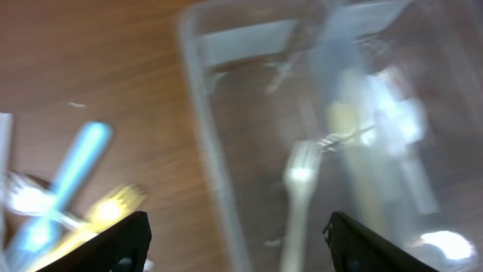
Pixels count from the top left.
When laying out callouts, which side of the pale blue utensil at pixel (35, 238), right or left, is nearer the gripper?
right
From the camera, which is not to the left of the other, the pale blue utensil at pixel (35, 238) or the white fork at pixel (300, 174)?
the white fork
In a Cartesian frame with y pointing up over the image, would subtracting the y of the white fork at pixel (300, 174) from the y of the pale blue utensil at pixel (35, 238) give a negative or positive number?
negative
